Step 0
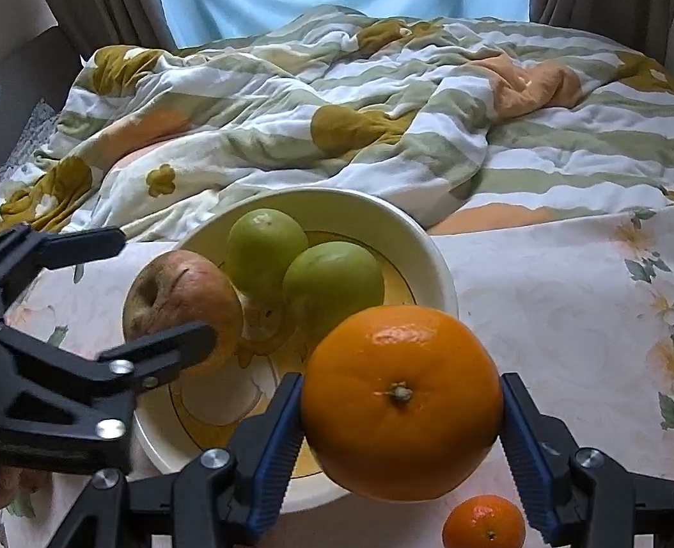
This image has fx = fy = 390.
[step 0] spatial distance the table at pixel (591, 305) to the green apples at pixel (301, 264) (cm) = 17.1
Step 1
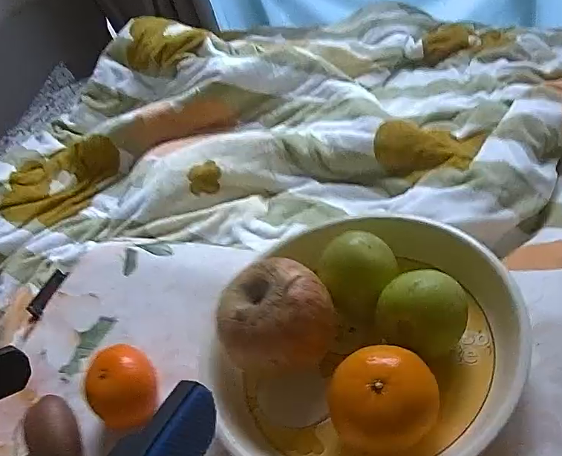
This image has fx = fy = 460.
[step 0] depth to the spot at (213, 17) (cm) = 122.5
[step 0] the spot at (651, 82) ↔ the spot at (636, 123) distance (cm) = 22.9
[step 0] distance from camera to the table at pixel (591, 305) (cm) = 20.0
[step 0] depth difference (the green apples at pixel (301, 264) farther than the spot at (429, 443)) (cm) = 11.6
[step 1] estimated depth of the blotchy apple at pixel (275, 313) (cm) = 24.0
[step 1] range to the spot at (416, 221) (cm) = 30.6
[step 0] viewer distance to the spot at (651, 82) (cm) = 58.6
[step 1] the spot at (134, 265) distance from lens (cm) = 42.5
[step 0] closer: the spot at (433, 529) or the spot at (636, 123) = spot at (433, 529)
